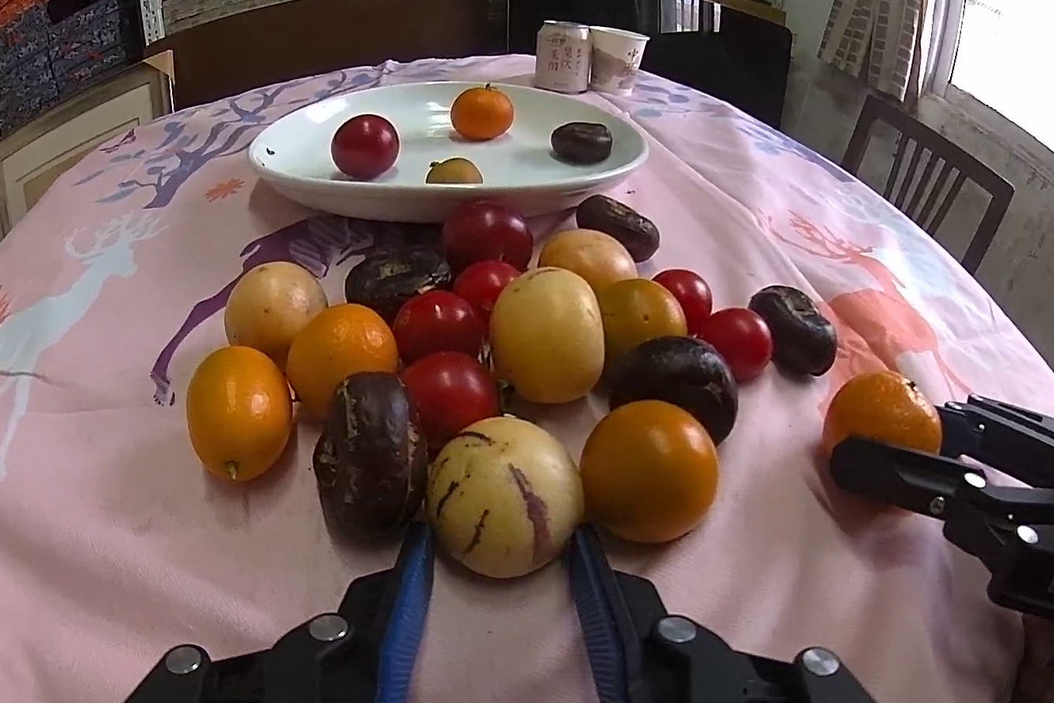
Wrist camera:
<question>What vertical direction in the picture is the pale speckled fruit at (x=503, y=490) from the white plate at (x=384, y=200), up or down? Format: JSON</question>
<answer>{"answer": "down"}</answer>
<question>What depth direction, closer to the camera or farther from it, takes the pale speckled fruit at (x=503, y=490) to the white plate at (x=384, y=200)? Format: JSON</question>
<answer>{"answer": "farther"}</answer>
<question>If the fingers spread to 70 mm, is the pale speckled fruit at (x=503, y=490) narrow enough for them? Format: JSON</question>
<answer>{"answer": true}</answer>
